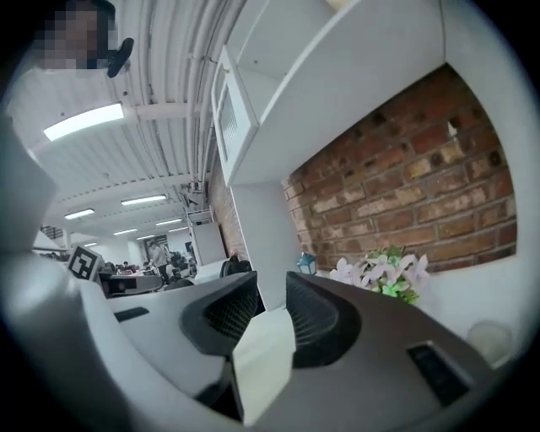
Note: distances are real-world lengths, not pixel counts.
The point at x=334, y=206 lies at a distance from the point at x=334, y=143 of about 238mm.
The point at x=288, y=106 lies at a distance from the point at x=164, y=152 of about 3028mm.
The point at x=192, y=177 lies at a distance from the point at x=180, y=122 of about 1428mm.
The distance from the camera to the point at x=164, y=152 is 2022mm.
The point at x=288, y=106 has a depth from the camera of 202mm.
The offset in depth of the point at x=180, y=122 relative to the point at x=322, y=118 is 1326mm.
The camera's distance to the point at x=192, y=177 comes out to 2785mm.
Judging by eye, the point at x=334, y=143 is 411mm from the camera.
